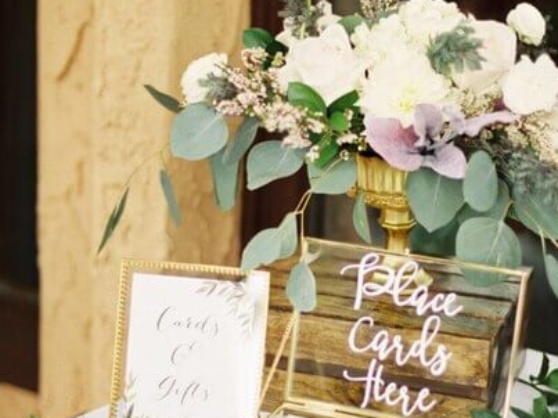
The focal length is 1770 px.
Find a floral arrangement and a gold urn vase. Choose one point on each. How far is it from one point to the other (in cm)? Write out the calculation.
Floral arrangement: at (410, 121), depth ≈ 150.1 cm
Gold urn vase: at (387, 200), depth ≈ 159.1 cm
Difference across the image ≈ 6.5 cm
Depth difference = 159.1 - 150.1 = 9.0 cm
Distance = √(difference across the image² + depth difference²) = √(6.5² + 9.0²) = 11.1 cm
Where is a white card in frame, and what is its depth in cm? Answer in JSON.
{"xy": [187, 353], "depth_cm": 152.0}
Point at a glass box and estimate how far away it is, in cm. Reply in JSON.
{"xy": [382, 400], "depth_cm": 152.1}
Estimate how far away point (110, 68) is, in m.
2.081
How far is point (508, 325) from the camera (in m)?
1.553
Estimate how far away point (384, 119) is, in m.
1.503
